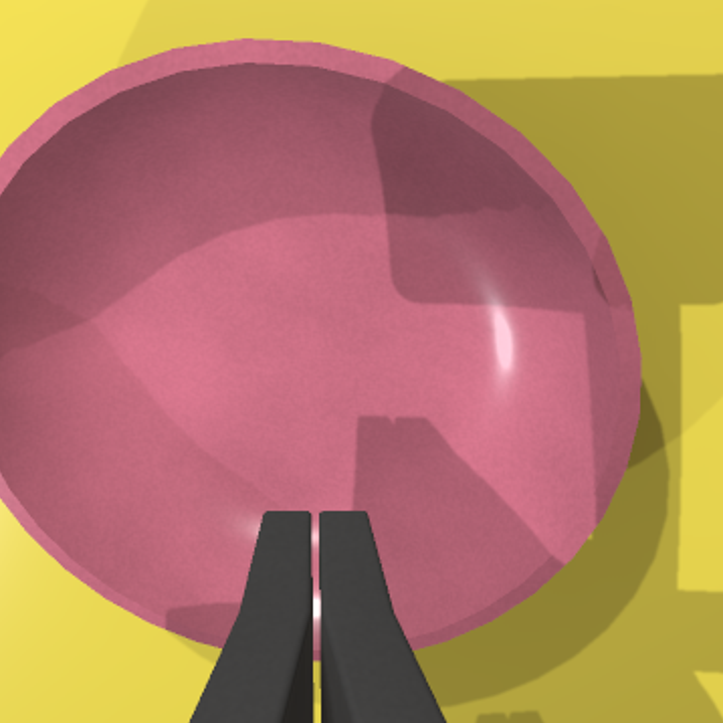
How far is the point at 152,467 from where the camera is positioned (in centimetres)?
17.1

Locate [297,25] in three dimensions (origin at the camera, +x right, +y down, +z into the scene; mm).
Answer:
(-10, -51, 138)

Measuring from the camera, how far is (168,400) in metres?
0.166

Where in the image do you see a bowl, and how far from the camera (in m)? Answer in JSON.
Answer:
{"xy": [289, 336], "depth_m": 0.158}

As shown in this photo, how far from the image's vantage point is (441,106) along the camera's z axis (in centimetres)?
12.0

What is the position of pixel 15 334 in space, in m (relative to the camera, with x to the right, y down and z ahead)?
(-0.059, -0.005, 0.150)

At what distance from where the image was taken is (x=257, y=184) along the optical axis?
14.5 cm

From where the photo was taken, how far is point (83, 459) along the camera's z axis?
165 mm

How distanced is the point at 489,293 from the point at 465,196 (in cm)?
1.9

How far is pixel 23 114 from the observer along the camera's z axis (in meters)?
0.148

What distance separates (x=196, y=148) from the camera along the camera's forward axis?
0.139 m

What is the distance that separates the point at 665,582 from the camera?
180mm
